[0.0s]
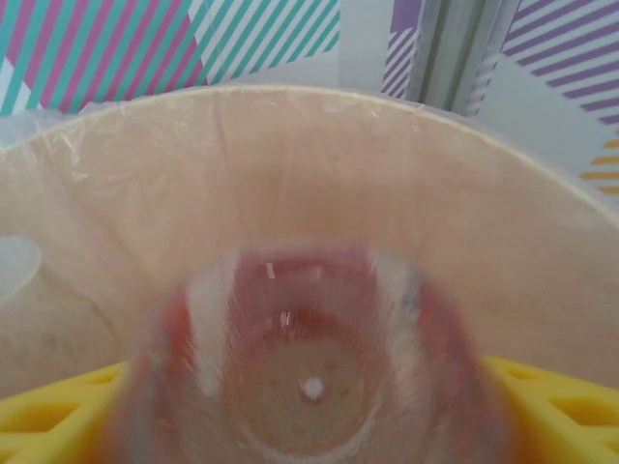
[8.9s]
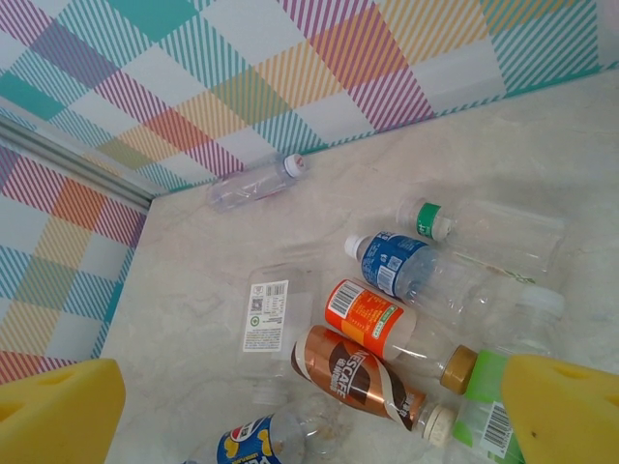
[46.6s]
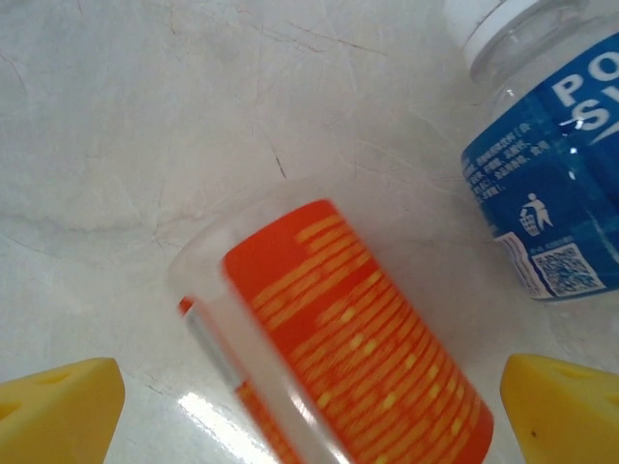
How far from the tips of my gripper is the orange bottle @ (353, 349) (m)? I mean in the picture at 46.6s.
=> 0.013 meters
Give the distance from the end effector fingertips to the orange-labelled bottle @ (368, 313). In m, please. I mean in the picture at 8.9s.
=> 0.287 meters
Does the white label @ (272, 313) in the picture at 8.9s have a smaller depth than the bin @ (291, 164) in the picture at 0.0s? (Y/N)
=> N
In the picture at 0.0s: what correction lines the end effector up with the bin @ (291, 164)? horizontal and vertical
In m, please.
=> Left 0.008 meters, up 0.026 meters
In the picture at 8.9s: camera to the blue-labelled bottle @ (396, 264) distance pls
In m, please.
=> 0.369 meters
